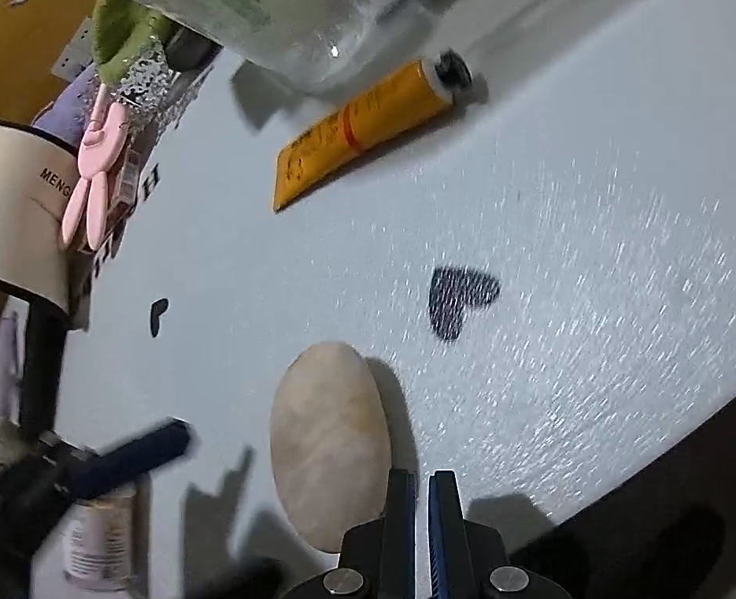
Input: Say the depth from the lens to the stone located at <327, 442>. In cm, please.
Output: ~15.0 centimeters
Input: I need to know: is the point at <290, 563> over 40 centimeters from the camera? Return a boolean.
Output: false
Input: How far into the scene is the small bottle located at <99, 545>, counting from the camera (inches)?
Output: ~9.3 inches
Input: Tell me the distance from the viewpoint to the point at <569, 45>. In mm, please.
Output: ~168 millimeters
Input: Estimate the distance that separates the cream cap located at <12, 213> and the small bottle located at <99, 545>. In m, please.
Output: ~0.309 meters
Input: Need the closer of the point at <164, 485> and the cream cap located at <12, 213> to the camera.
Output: the point at <164, 485>
